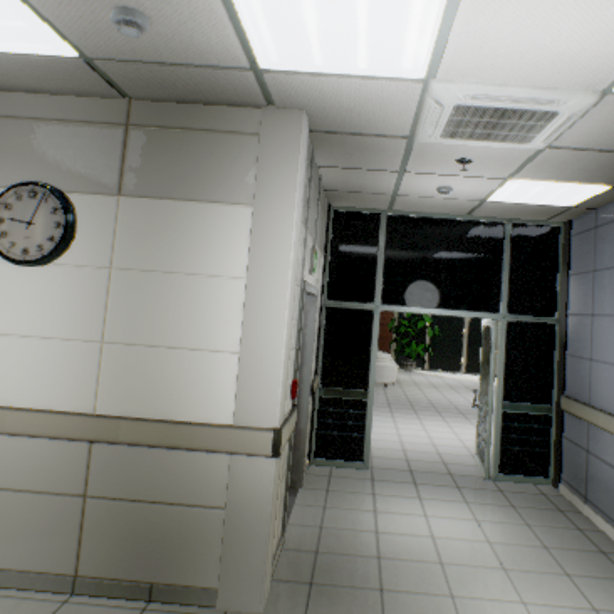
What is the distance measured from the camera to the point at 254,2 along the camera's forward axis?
233 centimetres

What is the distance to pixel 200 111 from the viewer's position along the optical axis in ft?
12.1

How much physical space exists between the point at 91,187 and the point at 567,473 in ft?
19.1

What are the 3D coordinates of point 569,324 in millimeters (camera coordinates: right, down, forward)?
(3203, 193, 6321)

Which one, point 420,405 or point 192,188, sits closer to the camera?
point 192,188

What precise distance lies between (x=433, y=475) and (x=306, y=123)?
4.81m

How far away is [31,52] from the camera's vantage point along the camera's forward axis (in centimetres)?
313

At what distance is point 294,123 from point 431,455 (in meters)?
5.61

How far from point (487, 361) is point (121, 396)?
195 inches

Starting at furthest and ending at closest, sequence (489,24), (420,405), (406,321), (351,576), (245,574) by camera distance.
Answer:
(406,321) → (420,405) → (351,576) → (245,574) → (489,24)

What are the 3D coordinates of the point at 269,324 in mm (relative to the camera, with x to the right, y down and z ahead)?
(-235, 99, 3611)

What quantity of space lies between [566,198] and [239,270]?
12.2ft

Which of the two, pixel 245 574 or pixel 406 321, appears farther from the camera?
pixel 406 321

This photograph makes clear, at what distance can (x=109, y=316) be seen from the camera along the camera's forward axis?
12.3 ft

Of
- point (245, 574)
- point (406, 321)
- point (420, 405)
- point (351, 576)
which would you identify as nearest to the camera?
point (245, 574)

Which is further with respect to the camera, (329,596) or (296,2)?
(329,596)

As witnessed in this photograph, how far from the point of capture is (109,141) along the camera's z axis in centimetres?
375

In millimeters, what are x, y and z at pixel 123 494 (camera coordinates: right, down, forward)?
(-1180, 1199, 3727)

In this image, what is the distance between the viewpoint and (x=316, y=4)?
7.50 ft

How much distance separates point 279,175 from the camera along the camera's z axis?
3.61m

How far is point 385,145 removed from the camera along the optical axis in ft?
13.7

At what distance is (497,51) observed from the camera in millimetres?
2514

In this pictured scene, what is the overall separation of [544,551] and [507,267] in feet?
10.8
